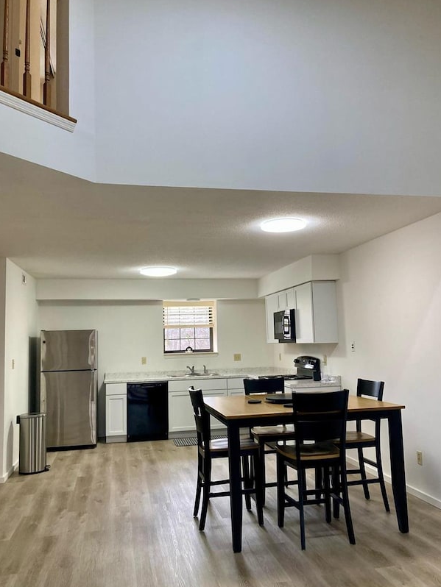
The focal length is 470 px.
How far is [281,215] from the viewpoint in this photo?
147 inches

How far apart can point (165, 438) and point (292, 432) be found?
11.4 ft

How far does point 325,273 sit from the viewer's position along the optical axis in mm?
5472

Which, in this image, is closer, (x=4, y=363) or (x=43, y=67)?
(x=43, y=67)

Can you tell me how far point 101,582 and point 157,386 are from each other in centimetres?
402

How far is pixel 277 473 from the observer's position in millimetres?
3442

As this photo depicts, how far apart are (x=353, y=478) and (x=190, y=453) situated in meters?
2.12

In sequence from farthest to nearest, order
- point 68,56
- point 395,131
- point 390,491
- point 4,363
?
point 4,363 > point 390,491 > point 395,131 > point 68,56

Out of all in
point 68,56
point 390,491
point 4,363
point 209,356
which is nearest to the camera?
point 68,56

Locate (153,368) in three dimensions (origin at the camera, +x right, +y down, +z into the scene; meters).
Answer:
(-1.04, 1.16, 7.39)

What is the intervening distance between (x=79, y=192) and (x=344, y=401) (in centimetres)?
219

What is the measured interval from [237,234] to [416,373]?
6.50ft

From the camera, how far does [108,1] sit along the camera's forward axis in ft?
9.57

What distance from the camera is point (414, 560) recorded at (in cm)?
287

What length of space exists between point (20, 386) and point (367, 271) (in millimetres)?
4234

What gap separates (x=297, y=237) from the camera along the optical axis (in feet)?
14.9

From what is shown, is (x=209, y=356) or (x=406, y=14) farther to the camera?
(x=209, y=356)

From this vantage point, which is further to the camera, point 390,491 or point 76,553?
point 390,491

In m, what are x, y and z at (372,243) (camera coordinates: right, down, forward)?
(1.53, -0.50, 4.79)

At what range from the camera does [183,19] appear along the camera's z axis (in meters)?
3.01

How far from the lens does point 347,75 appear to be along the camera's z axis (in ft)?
10.6

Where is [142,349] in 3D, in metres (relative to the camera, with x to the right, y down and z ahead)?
(-1.21, 0.86, 7.38)

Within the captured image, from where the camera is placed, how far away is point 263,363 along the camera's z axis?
7.84 m
